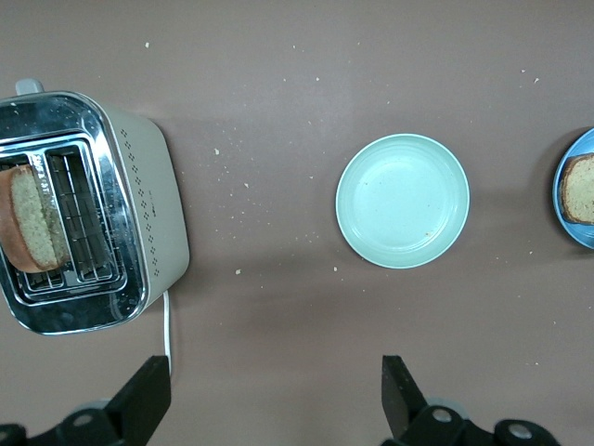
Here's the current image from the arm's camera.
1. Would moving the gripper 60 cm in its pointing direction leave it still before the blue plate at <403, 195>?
Nope
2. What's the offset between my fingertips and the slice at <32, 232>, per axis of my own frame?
Left 24.4 cm, up 4.1 cm and forward 17.7 cm
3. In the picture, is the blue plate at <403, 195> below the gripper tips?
Nope
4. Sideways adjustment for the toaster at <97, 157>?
Left 19.2 cm
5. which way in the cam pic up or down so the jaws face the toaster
Up
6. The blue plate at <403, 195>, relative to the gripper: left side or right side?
Right
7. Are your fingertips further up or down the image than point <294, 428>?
Up
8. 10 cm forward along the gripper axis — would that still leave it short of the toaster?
Yep
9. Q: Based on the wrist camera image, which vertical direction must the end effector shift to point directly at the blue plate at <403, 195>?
Up
